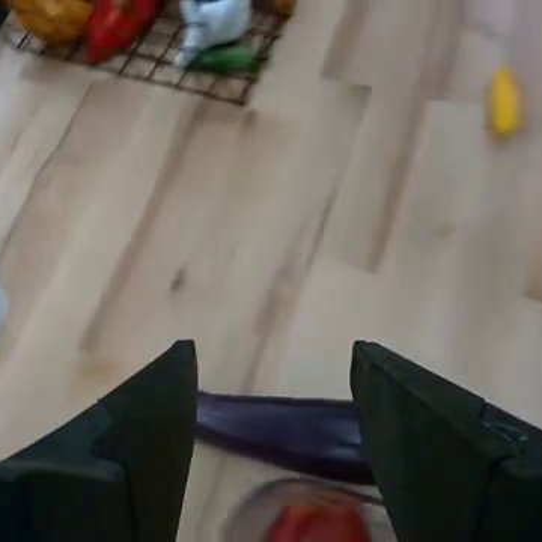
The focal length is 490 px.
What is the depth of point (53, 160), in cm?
39.6
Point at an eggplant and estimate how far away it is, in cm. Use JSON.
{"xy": [289, 429], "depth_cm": 26.1}
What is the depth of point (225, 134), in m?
0.383
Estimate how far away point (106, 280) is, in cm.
34.7
